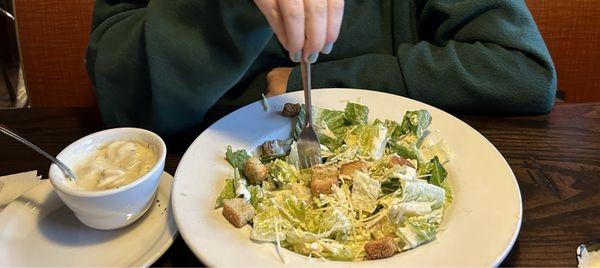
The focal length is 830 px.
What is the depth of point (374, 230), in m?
0.697
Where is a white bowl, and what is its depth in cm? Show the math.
Position in the image: (109, 199)
Opposite edges: (68, 206), (166, 149)
Size in the image = sqrt((166 - 68)^2 + (206 - 149)^2) = 113 px
Real size ≈ 9.3 cm
Distance from the camera = focal length * real size / size in the image = 830 * 9.3 / 113 = 68.3 cm
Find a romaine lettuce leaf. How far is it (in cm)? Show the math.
Position in the image: (277, 216)
Opposite edges: (251, 238), (297, 199)
Size in the image = sqrt((297 - 251)^2 + (238 - 199)^2) = 60 px
Real size ≈ 5.1 cm
Distance from the camera = focal length * real size / size in the image = 830 * 5.1 / 60 = 70.5 cm
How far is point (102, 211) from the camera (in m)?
0.674
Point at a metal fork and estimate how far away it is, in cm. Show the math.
Position in the image: (308, 131)
Opposite edges: (305, 62), (310, 166)
Size in the image = sqrt((310 - 305)^2 + (166 - 62)^2) = 104 px
Real size ≈ 9.9 cm
Distance from the camera = focal length * real size / size in the image = 830 * 9.9 / 104 = 79.0 cm
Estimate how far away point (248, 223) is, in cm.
68.5
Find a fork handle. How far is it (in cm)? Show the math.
Position in the image: (306, 91)
Opposite edges: (304, 61), (309, 124)
Size in the image = sqrt((309 - 304)^2 + (124 - 61)^2) = 63 px
Real size ≈ 5.6 cm
Distance from the camera = focal length * real size / size in the image = 830 * 5.6 / 63 = 73.8 cm
